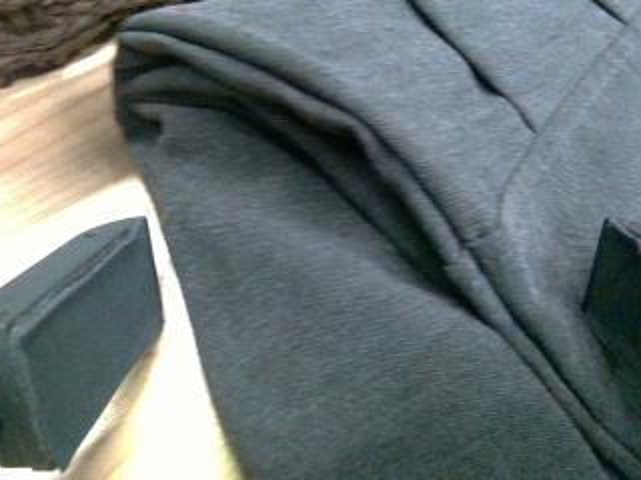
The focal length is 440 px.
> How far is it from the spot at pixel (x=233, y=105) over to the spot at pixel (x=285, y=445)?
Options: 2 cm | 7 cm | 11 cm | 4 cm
7 cm
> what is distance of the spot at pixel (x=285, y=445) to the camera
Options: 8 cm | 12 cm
8 cm
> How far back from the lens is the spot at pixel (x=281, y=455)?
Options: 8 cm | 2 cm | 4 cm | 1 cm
8 cm
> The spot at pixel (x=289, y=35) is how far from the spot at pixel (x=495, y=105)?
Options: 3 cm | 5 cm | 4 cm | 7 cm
5 cm
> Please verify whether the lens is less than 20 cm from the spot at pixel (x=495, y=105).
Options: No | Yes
Yes
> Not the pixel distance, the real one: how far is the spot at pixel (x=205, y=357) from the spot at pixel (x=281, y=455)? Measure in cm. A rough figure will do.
2 cm.
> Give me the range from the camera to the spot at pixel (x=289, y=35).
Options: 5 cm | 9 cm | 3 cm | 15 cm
9 cm
